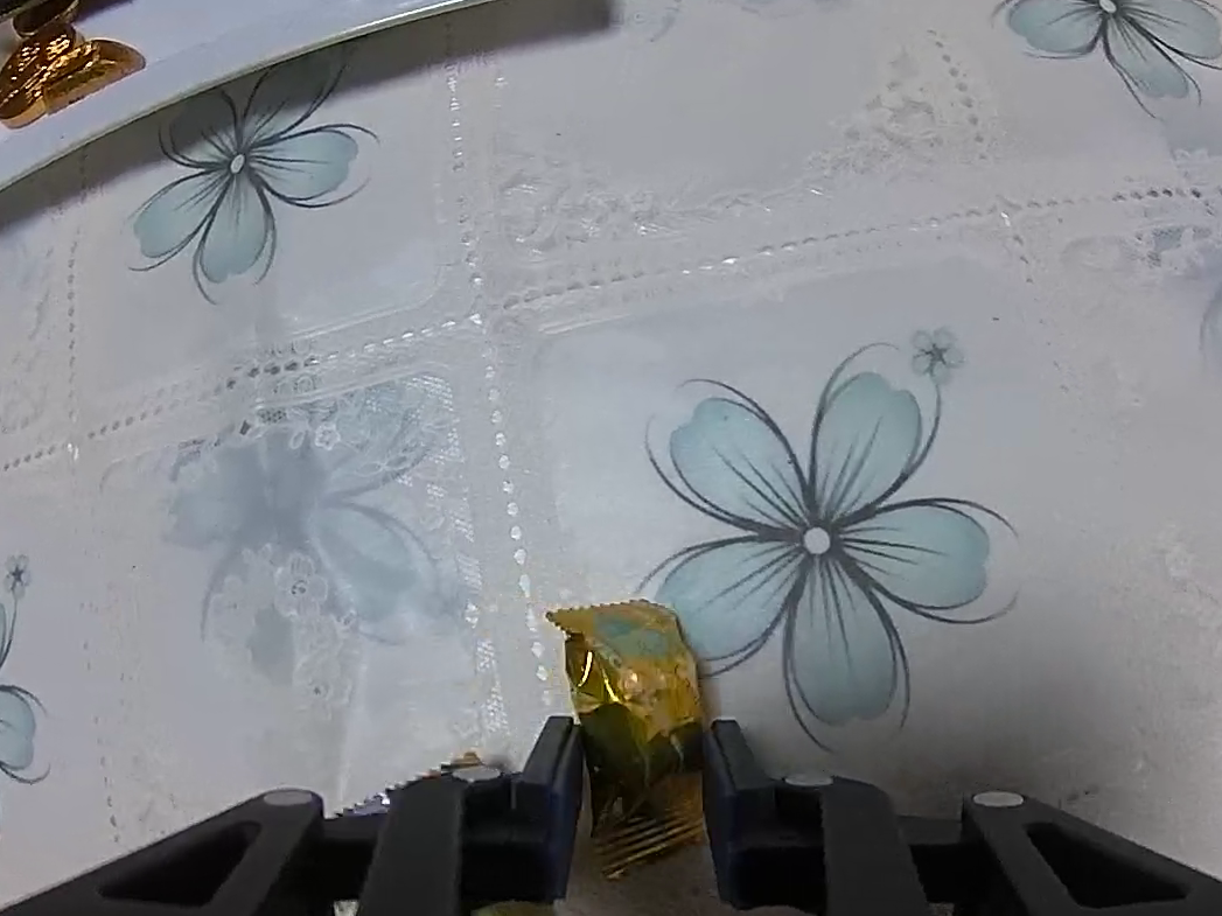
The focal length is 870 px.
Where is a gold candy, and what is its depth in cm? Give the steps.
Position in the image: (630, 666)
Endpoints: (614, 603), (664, 854)
Size in the image = √((664 - 614)² + (854 - 603)²) = 256 px
Real size ≈ 4.5 cm
Distance from the camera = focal length · real size / size in the image = 870 · 4.5 / 256 = 15.3 cm
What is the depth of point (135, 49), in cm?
21.1
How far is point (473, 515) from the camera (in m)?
0.19
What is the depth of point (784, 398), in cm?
18.6
